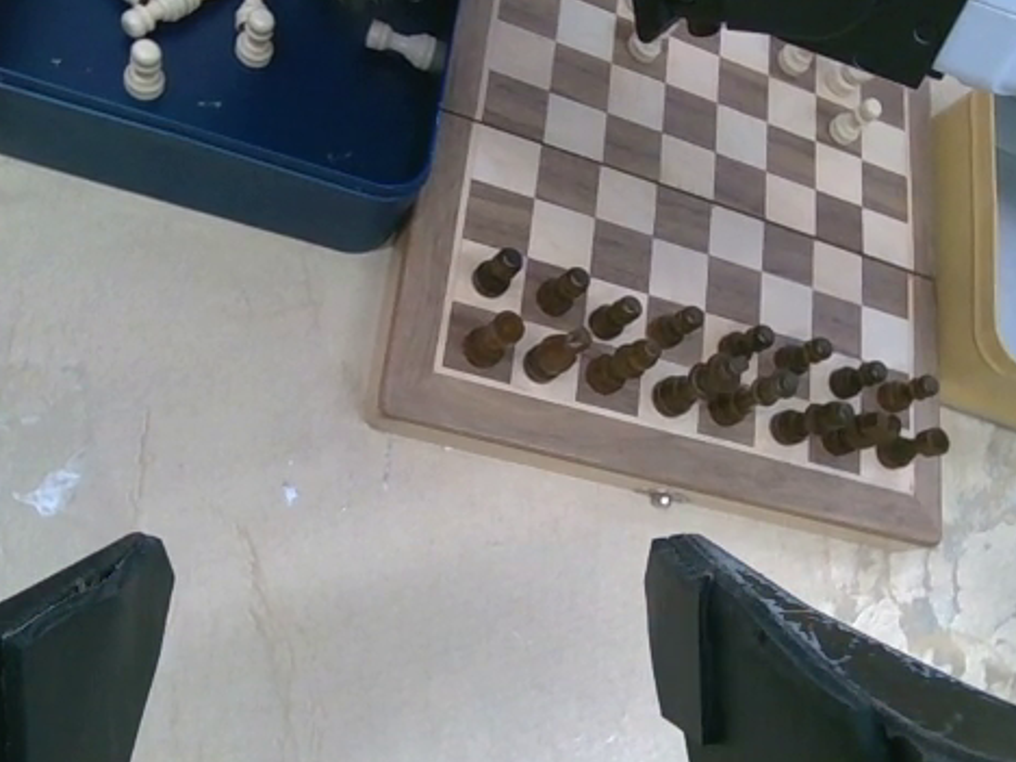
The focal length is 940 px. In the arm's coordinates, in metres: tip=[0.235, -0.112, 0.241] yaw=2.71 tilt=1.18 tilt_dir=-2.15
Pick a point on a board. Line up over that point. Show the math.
Board: at (661, 176)
Where the gripper would land: (240, 643)
Offset right in the image ≈ 0.179 m
Offset up in the image ≈ 0.221 m
Image right, in the arm's axes = (cos(yaw), sin(yaw)) = (cos(2.71), sin(2.71)) = (-0.908, 0.418)
Image up, in the arm's axes = (-sin(yaw), cos(yaw)) = (-0.418, -0.908)
Move = offset right * image right + offset up * image up = 0.179 * (-0.908, 0.418) + 0.221 * (-0.418, -0.908) = (-0.255, -0.126) m
New position = tip + move = (0.235, -0.112) + (-0.255, -0.126) = (-0.020, -0.238) m
Length of the move = sqrt((-0.255)^2 + (-0.126)^2) = 0.284 m
Lined up before the move (within 0.02 m)? 0.284 >= 0.02, so no
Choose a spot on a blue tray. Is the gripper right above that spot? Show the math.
Blue tray: at (187, 144)
Where the gripper would land: (240, 643)
Offset right in the image ≈ -0.040 m
Offset up in the image ≈ 0.174 m
Image right, in the arm's axes = (cos(yaw), sin(yaw)) = (cos(2.71), sin(2.71)) = (-0.908, 0.418)
Image up, in the arm's axes = (-sin(yaw), cos(yaw)) = (-0.418, -0.908)
Move = offset right * image right + offset up * image up = -0.040 * (-0.908, 0.418) + 0.174 * (-0.418, -0.908) = (-0.036, -0.175) m
New position = tip + move = (0.235, -0.112) + (-0.036, -0.175) = (0.199, -0.287) m
Length of the move = sqrt((-0.036)^2 + (-0.175)^2) = 0.179 m
Lined up (within 0.02 m)? 0.179 >= 0.02, so no
